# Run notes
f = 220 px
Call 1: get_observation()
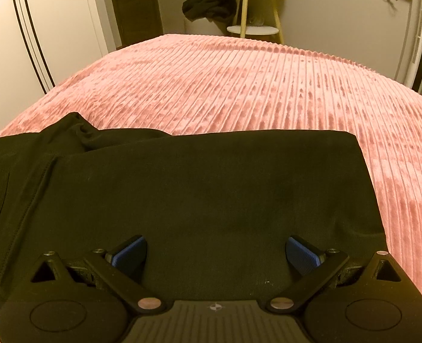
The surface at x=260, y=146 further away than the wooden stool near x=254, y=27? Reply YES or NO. NO
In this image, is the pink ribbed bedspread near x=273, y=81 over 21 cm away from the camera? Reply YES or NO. YES
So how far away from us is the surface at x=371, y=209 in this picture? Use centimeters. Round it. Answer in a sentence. The surface at x=371, y=209 sits 15 cm from the camera.
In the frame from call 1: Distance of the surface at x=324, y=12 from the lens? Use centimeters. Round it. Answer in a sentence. In camera coordinates, the surface at x=324, y=12 has a depth of 123 cm.
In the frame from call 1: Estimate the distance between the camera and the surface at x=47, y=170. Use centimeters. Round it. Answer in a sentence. The distance from the camera to the surface at x=47, y=170 is 18 cm.
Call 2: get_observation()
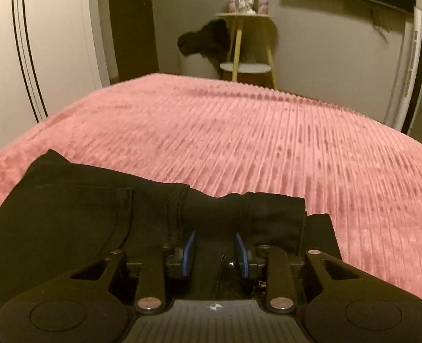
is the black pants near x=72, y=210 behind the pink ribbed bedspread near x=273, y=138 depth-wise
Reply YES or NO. NO
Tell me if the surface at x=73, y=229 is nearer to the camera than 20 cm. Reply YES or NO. YES
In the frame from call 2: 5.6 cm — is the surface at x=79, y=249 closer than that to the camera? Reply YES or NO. NO
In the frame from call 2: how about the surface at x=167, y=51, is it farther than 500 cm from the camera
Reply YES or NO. NO
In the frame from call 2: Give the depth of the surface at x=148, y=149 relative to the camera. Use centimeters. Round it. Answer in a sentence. The image puts the surface at x=148, y=149 at a depth of 30 cm.
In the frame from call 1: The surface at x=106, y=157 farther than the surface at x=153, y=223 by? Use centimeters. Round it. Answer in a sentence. Relative to the camera, the surface at x=106, y=157 is deeper than the surface at x=153, y=223 by 4 cm.
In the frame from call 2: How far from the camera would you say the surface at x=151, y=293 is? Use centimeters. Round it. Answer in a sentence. The z-distance from the camera to the surface at x=151, y=293 is 6 cm.
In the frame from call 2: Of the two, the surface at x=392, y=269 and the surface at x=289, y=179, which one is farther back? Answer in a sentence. Out of the surface at x=392, y=269 and the surface at x=289, y=179, the one further from the camera is the surface at x=289, y=179.
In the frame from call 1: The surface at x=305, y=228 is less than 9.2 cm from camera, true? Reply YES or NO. NO
